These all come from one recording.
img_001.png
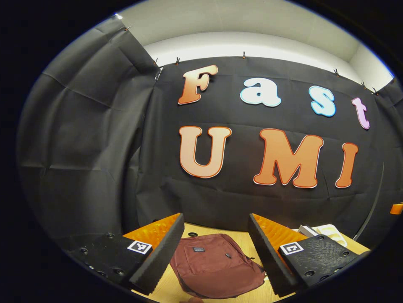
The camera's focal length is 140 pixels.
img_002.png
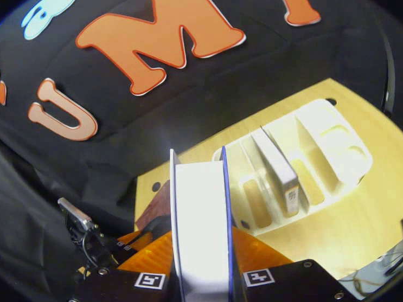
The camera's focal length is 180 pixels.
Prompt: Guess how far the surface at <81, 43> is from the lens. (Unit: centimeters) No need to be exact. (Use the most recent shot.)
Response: I'd estimate 27 centimetres.

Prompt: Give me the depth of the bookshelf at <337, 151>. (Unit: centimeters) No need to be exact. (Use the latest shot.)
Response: It's 32 centimetres away.

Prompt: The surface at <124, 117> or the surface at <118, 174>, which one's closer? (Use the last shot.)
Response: The surface at <124, 117>.

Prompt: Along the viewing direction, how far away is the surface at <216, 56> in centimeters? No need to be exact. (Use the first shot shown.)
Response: The depth is 70 centimetres.

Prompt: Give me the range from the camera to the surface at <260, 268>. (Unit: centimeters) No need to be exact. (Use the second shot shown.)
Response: Roughly 7 centimetres from the viewpoint.

